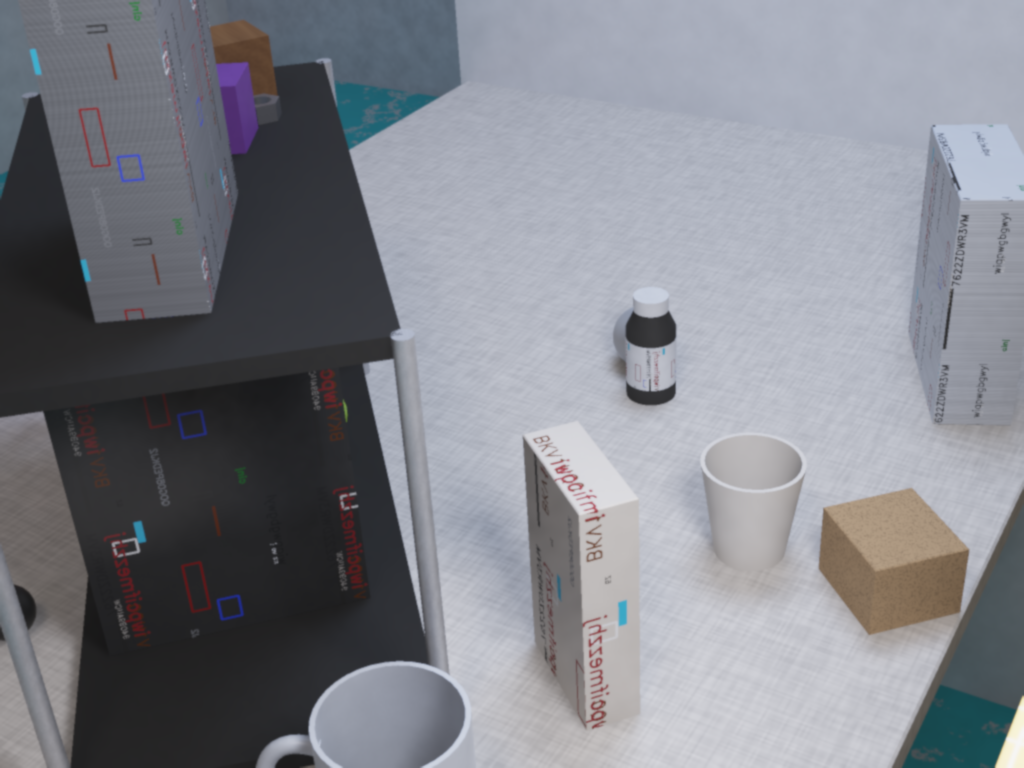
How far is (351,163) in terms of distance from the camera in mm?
923

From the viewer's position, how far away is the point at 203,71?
793mm

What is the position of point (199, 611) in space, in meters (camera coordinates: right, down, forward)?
(-0.213, 0.155, 0.935)

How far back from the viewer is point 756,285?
137.2cm

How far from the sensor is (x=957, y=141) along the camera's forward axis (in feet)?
3.726

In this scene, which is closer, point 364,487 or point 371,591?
point 371,591

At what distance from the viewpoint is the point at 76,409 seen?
32.90 inches

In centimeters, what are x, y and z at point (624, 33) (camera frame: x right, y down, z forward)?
(14.6, -45.4, 177.9)

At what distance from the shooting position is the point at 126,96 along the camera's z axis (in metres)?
0.682

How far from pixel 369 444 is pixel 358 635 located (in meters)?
0.235

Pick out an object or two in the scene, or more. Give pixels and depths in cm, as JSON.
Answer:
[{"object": "box", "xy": [584, 572], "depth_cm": 80.3}]

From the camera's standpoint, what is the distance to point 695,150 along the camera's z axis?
1.680m

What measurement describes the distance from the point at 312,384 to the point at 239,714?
0.712 feet

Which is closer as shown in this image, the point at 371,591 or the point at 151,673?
the point at 151,673

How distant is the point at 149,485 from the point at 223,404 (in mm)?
73

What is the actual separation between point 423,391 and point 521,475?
0.533 ft

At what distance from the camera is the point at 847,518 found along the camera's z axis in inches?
37.42

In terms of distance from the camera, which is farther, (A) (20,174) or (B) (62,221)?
(A) (20,174)
